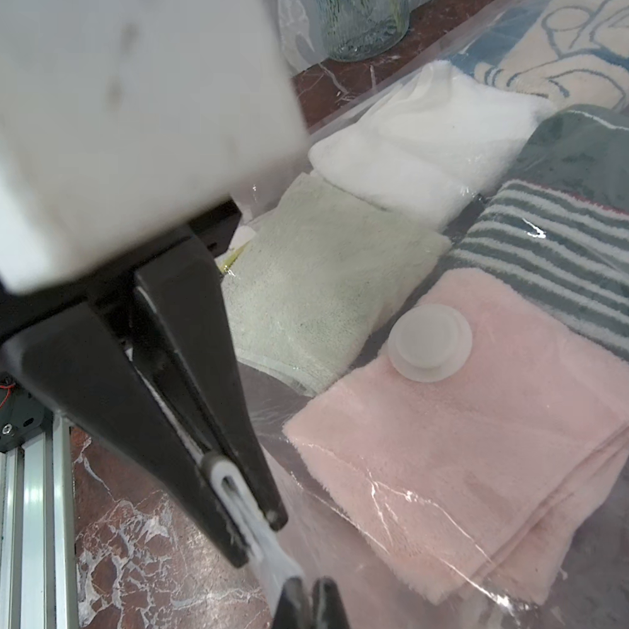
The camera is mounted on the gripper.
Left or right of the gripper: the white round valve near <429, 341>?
It's right for the white round valve near <429, 341>.
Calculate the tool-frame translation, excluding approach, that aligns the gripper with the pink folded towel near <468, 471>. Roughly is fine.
Move the gripper 87 mm right and 72 mm down.
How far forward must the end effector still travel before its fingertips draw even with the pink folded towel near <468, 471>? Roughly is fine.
122 mm from the fingertips.
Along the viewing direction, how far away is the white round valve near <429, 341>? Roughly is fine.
I'd estimate 280 mm.
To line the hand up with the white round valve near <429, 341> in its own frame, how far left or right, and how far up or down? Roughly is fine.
You'd move 77 mm right and 31 mm down.
